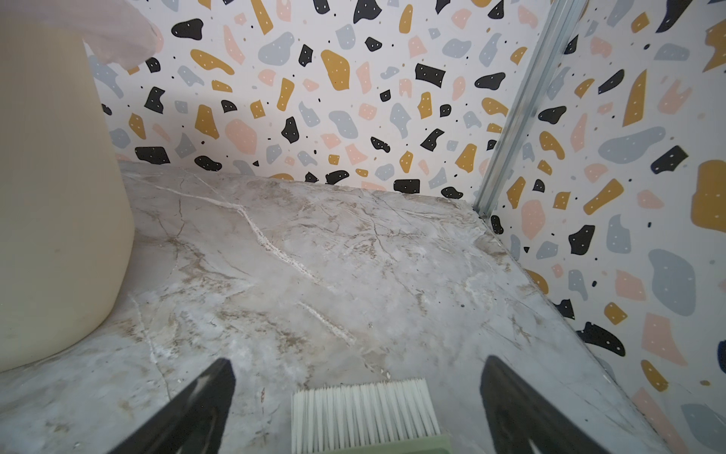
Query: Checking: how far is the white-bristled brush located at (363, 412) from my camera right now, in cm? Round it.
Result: 19 centimetres
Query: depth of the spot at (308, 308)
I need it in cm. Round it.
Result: 26 centimetres
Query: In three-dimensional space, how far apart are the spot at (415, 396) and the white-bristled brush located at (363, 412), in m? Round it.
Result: 0.04 metres
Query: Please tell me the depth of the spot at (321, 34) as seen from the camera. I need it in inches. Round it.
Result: 16 inches
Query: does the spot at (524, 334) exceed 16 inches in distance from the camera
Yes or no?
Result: no
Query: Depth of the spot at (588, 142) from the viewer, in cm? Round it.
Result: 35 centimetres
